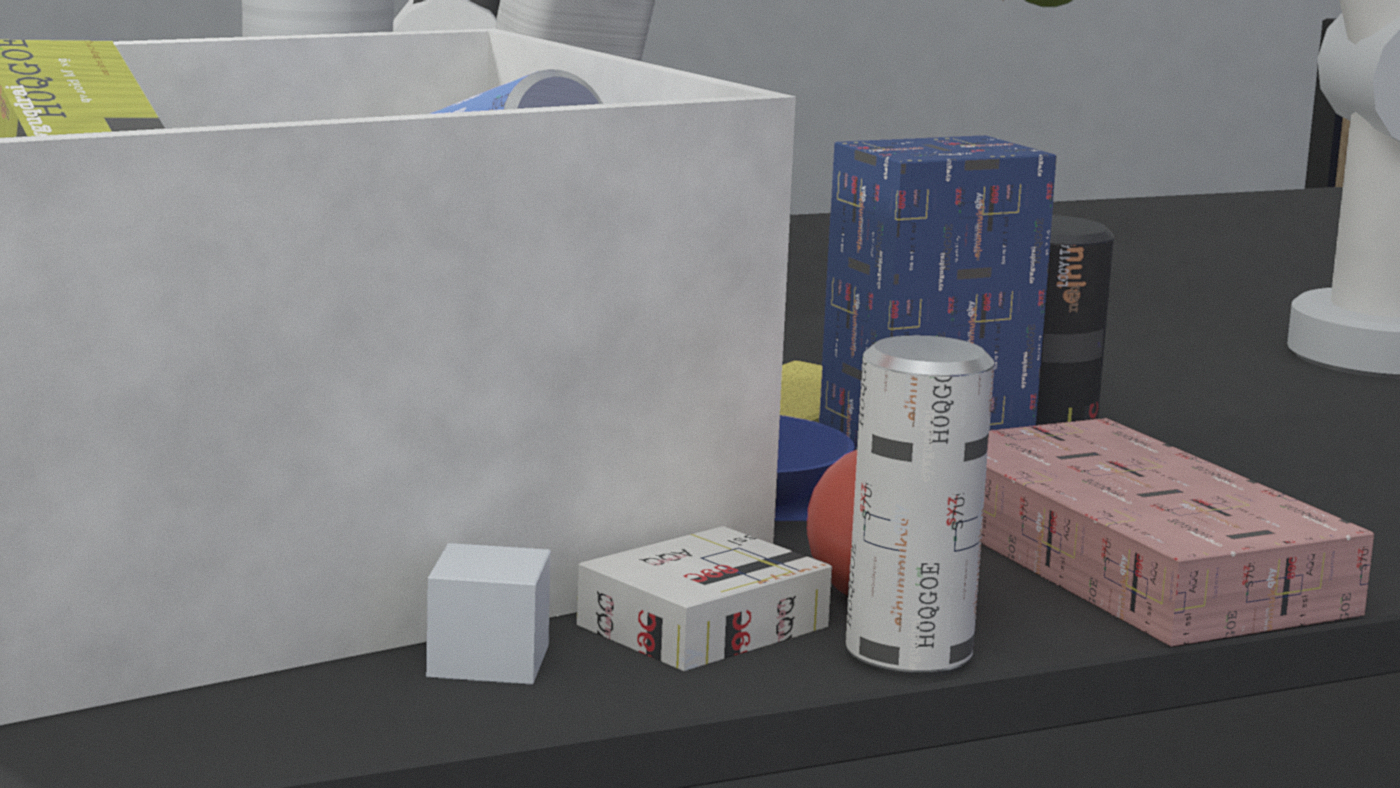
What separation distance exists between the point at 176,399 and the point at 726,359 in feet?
0.847

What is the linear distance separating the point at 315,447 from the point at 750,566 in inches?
7.75

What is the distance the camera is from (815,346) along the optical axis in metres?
1.542

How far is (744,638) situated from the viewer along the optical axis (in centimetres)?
100.8

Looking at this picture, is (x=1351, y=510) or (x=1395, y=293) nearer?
(x=1351, y=510)

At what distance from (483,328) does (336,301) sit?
0.226ft

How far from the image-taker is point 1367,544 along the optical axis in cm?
107.4

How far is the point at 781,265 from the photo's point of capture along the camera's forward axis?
3.506 feet

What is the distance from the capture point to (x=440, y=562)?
976 millimetres

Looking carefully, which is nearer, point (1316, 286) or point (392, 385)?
point (392, 385)

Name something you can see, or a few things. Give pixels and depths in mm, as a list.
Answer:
- can (919, 504): 968 mm
- block (488, 613): 961 mm

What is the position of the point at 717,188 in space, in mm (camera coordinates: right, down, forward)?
(8, -89, 1038)

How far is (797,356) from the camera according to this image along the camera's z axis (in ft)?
4.968

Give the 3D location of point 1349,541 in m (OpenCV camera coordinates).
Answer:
(0.288, 0.065, 1.069)

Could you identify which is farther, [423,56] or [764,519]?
[423,56]

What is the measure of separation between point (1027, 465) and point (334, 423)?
362 millimetres

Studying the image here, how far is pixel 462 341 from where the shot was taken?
0.982 m

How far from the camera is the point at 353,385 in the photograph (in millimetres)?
958
